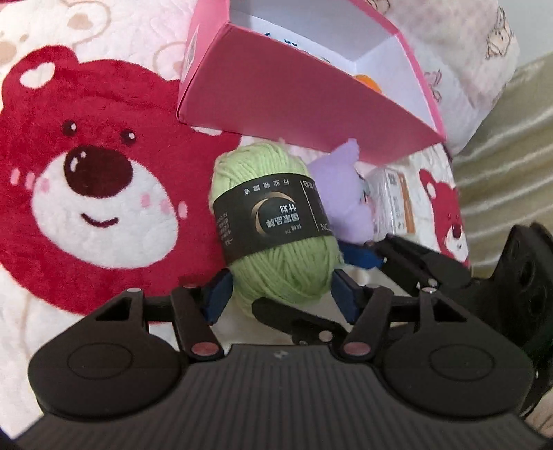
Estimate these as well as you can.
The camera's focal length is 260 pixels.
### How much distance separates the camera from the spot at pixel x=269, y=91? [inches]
6.5

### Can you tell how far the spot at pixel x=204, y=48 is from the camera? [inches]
5.0

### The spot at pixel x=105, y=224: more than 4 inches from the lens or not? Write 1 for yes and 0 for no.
1

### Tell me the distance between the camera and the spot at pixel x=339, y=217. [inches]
8.9

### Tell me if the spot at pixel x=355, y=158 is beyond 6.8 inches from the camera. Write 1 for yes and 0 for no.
1

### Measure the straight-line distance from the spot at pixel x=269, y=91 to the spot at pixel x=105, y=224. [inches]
5.6

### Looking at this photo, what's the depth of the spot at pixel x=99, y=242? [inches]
5.4

